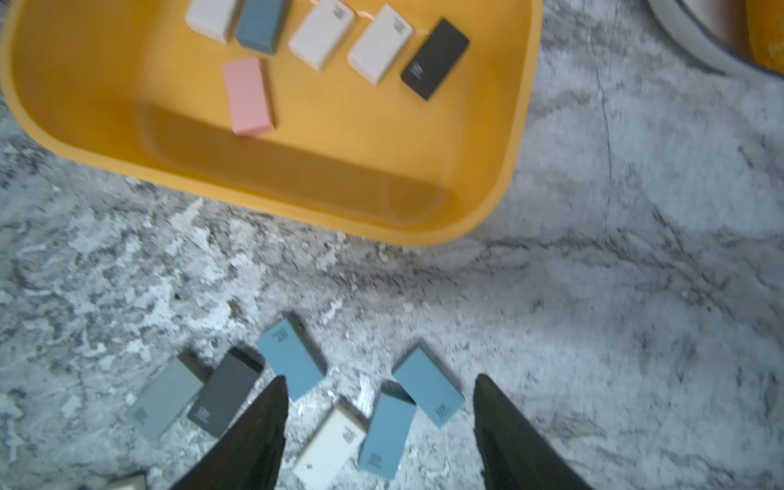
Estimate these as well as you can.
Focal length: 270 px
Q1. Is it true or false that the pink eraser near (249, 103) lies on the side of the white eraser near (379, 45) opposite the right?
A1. true

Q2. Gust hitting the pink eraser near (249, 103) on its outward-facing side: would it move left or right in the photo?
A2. right

